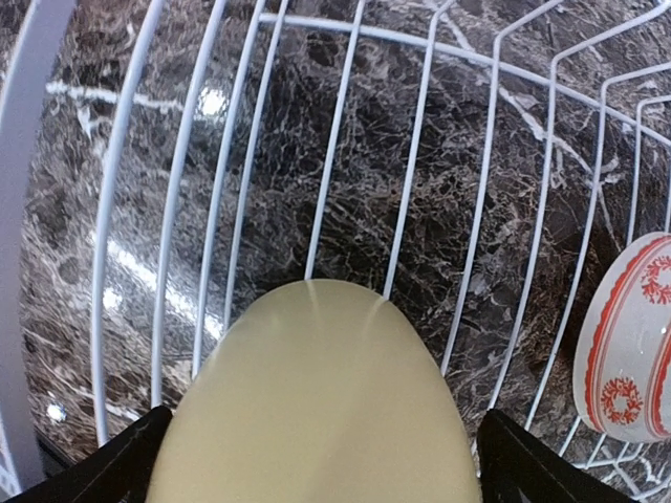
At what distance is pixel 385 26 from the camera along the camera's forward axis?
0.149 m

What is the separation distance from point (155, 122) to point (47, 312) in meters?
0.128

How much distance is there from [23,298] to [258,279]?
6.12 inches

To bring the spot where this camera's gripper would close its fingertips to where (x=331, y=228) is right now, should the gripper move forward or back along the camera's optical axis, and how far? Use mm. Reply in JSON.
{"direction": "forward", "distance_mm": 65}

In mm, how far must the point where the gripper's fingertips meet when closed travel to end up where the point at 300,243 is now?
87

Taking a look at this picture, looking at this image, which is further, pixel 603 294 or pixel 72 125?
pixel 72 125

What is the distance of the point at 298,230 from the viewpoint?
0.158 meters

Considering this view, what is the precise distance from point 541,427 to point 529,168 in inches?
5.74

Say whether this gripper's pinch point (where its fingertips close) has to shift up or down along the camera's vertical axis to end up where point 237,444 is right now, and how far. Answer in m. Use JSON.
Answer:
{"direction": "up", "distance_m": 0.017}

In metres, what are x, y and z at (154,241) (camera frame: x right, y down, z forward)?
(-0.082, -0.005, 0.160)

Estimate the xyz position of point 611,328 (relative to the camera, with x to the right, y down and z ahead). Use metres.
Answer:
(0.122, 0.032, 0.117)

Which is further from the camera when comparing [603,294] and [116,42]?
[116,42]

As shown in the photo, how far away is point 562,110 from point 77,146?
0.259 meters

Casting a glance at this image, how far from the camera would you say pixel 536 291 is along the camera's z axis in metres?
0.159

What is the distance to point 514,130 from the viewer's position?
152 millimetres

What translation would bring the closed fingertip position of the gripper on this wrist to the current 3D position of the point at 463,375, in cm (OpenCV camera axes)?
(6.9, 1.0, 7.0)

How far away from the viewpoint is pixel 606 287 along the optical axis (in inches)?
4.99

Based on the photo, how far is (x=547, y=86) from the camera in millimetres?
148

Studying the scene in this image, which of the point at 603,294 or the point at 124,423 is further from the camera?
the point at 124,423

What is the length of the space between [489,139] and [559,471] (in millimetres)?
125

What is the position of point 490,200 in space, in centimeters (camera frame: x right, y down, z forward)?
(7.7, -2.4, 15.6)

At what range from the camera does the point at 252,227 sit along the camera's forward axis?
0.159 meters

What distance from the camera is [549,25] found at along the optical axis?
14.5 cm

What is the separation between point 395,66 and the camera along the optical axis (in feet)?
0.493

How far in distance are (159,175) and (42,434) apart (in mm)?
203
